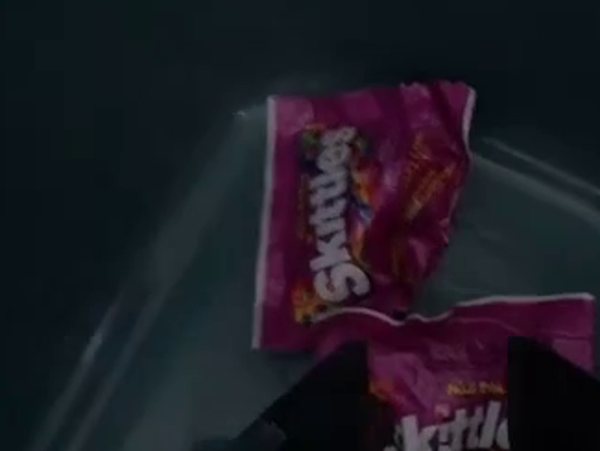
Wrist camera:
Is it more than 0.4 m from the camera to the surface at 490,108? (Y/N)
N
